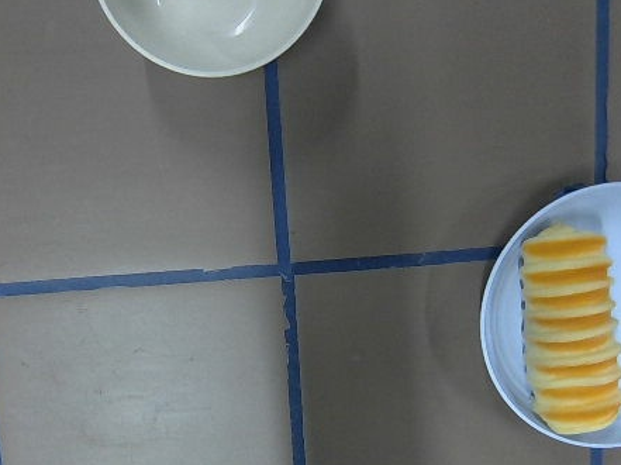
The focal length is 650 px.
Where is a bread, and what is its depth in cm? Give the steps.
Position in the image: (573, 368)
Edges: (561, 224), (580, 433)
Apparent size = sqrt((580 - 561)^2 + (433 - 224)^2) = 210 px
Actual size ≈ 15.4 cm
Depth = focal length * actual size / apparent size = 650 * 15.4 / 210 = 47.7 cm
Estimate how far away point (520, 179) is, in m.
0.491
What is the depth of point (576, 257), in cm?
46.6
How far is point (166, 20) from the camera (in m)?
0.458
